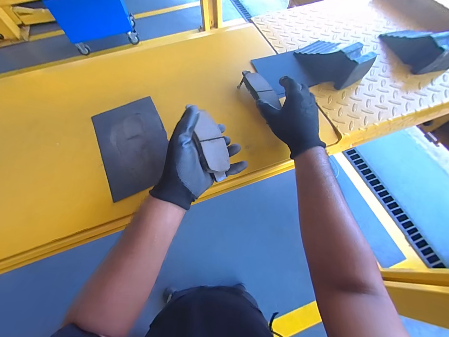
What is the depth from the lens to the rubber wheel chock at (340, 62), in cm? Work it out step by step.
Edges: (293, 53), (376, 57)
Actual span across the line of sight ≈ 20.6 cm
Span in pixels = √((376 - 293)² + (57 - 53)²) = 83 px
Focal length ≈ 200 px
Distance from the camera = focal length × actual span / span in pixels = 200 × 20.6 / 83 = 49.6 cm
